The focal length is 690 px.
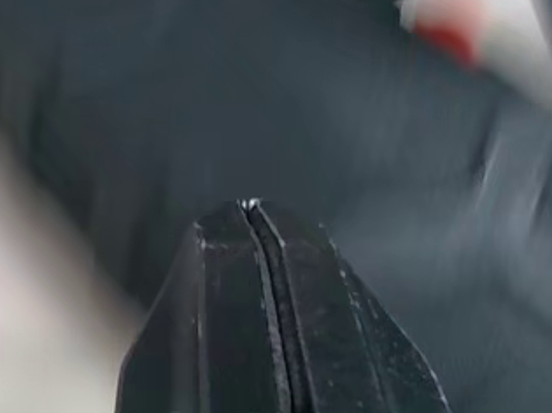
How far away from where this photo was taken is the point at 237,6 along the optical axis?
0.207 meters

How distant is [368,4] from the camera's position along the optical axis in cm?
22.2

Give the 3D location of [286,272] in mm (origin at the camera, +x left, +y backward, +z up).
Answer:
(-1, -75, -7)

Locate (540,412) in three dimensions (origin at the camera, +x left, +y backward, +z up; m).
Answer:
(-0.056, -0.157, -0.044)

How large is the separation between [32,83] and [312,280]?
0.127 m

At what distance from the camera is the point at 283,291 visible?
0.072 metres

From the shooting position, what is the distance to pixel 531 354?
16.2cm

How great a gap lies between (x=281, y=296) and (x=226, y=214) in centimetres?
1.8

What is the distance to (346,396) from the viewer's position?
0.203 feet

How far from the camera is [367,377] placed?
0.064 m

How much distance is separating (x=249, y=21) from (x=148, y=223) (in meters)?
0.077

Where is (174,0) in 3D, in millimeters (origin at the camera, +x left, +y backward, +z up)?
(30, -202, 61)

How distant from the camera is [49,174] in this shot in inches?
6.83

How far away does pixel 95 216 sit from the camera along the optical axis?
0.165 meters

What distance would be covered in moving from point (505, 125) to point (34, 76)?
0.420ft

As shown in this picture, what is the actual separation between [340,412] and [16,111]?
0.142m

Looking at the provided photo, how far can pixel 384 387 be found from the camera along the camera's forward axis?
0.064m
